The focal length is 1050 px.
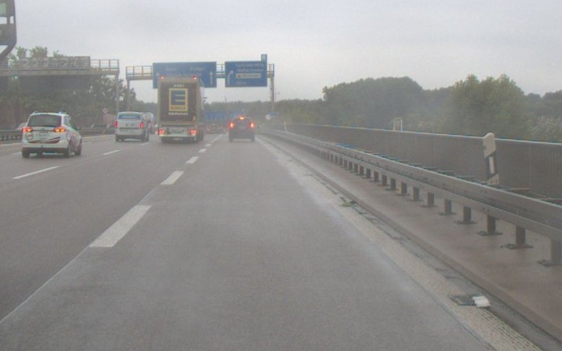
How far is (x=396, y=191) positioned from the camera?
20361 mm

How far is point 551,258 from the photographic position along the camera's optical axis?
10.7 metres

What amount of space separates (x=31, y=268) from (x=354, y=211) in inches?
315

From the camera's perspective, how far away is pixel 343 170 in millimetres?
28215

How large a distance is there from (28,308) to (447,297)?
360 centimetres

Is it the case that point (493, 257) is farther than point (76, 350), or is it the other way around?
point (493, 257)

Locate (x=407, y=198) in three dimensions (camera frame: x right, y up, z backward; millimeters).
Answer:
(2246, -384, -18747)

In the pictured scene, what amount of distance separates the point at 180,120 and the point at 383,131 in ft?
119

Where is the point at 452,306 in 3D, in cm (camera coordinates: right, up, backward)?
(143, -104, -887)

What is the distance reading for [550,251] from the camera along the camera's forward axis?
11.1 m

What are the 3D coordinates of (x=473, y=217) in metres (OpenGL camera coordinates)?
(2.61, -0.54, -14.38)

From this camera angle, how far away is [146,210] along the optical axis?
58.2ft

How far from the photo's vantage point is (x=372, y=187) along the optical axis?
853 inches

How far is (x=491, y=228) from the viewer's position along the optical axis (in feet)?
42.4

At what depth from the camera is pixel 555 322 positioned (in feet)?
25.5

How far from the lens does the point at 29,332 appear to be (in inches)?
300

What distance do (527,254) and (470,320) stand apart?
318 cm

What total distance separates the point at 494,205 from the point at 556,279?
2.24 m

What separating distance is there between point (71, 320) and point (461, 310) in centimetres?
317
